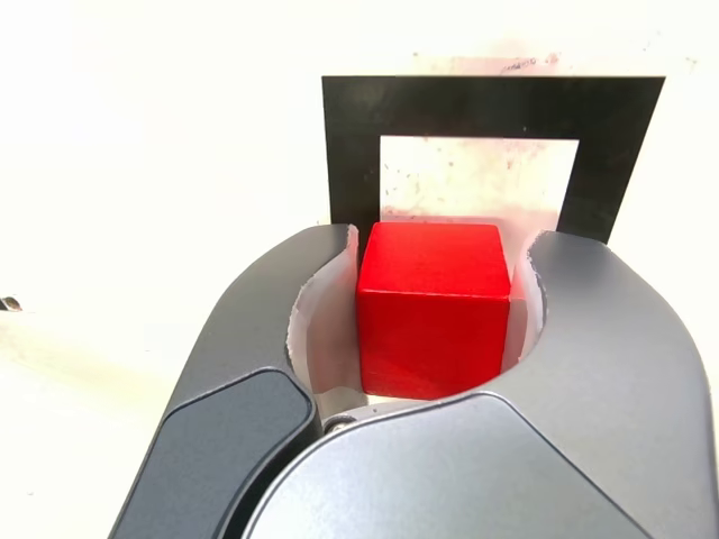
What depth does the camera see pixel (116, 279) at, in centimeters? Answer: The camera is 20 centimeters from pixel (116, 279).
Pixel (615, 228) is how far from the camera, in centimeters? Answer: Roughly 15 centimeters.
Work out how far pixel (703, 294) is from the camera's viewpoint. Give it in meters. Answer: Estimated at 0.16 meters.
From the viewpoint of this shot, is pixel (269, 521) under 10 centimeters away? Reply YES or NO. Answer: YES
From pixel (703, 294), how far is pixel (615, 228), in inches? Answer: About 2 inches apart.
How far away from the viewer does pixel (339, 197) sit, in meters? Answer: Around 0.16 meters.
